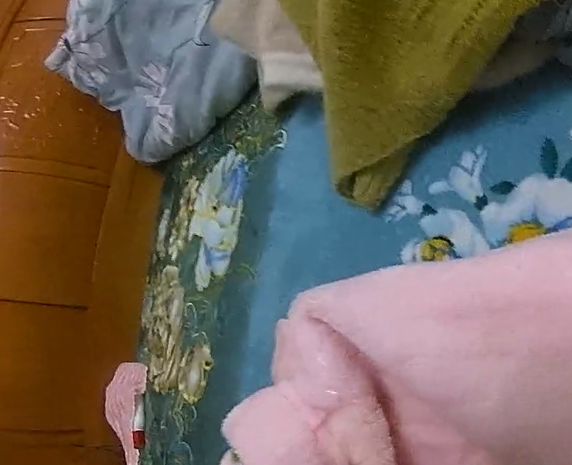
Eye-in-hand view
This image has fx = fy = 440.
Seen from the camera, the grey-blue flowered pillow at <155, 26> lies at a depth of 63.0 centimetres.
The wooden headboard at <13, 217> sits 74.2 centimetres from the camera.
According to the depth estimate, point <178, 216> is 73.7 centimetres from the camera.
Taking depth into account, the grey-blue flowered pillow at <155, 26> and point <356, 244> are 54.4 centimetres apart.
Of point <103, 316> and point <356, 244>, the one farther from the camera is point <103, 316>.
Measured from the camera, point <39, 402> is 72.2 centimetres away.
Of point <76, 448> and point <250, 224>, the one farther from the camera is point <76, 448>.
